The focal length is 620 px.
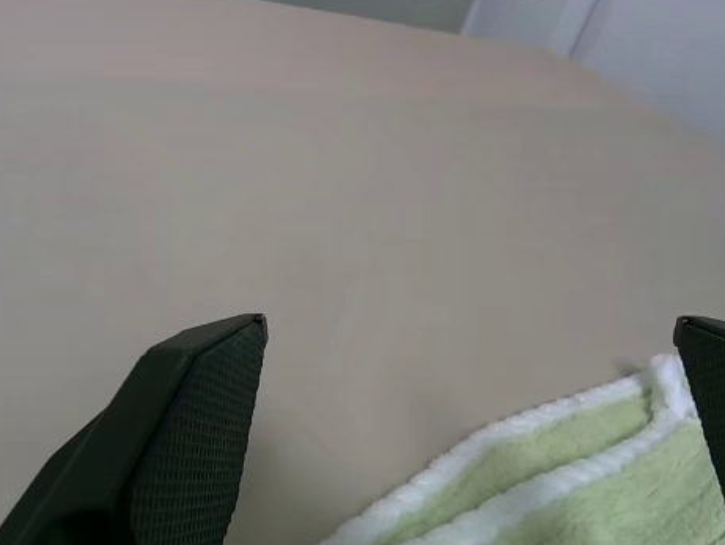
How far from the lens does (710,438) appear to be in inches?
3.55

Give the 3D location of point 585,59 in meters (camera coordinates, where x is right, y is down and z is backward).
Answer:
(0.303, -0.290, -0.818)

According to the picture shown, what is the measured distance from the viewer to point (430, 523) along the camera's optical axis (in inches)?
6.04

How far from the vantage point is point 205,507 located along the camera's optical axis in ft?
0.25

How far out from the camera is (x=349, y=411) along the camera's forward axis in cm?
18.0

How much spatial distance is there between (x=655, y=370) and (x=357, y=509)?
0.13 metres

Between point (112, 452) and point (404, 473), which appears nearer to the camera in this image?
point (112, 452)

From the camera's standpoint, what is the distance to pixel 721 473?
0.281 ft

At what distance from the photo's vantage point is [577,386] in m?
0.22

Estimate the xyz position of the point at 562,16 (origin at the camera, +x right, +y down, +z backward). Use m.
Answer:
(0.268, -0.344, -0.811)

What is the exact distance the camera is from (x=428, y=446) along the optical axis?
0.18m

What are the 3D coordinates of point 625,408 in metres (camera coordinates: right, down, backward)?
(0.090, 0.047, -0.205)

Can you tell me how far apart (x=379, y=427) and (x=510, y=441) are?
1.60 inches

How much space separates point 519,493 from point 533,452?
0.02m

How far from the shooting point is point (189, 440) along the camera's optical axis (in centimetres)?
7.3

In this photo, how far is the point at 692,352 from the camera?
0.314ft

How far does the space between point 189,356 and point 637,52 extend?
0.85 meters

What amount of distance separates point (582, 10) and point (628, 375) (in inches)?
28.32

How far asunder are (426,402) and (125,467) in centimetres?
13.9
